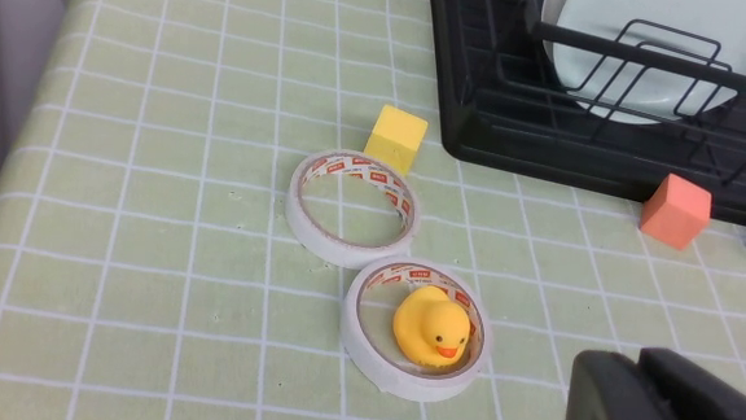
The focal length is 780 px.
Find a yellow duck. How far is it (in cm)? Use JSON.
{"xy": [430, 326], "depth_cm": 46.2}
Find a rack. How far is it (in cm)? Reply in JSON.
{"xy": [510, 118], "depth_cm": 62.2}
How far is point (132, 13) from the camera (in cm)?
63.7
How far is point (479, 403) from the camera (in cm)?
47.3
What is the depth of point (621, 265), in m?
0.588
